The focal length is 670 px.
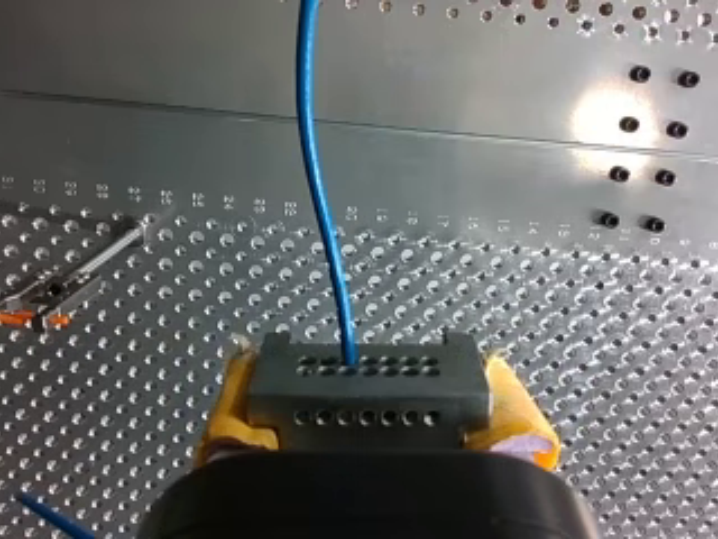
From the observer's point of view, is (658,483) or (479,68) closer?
(479,68)

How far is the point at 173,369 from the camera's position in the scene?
471 millimetres

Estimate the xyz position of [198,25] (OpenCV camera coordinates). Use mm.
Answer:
(-95, -145, 408)

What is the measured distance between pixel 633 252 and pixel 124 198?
335mm

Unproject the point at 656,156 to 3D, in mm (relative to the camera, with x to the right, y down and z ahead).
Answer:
(188, -72, 432)

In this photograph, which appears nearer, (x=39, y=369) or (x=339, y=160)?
(x=339, y=160)

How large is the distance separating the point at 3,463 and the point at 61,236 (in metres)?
0.18

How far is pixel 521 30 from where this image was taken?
41.0 centimetres

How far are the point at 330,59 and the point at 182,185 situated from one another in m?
0.12

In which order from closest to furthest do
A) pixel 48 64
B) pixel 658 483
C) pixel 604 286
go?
pixel 48 64 < pixel 604 286 < pixel 658 483

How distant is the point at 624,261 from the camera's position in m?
0.45

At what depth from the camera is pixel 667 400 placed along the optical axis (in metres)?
0.48

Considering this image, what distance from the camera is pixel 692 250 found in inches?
17.70

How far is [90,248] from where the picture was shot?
44.6cm

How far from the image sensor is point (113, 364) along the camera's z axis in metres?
0.47

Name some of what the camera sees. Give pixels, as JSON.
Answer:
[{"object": "grey connector block", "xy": [366, 387]}, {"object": "blue cable", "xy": [321, 192]}]

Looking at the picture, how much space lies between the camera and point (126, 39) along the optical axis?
0.41 m

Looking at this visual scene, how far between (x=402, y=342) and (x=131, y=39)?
0.847ft
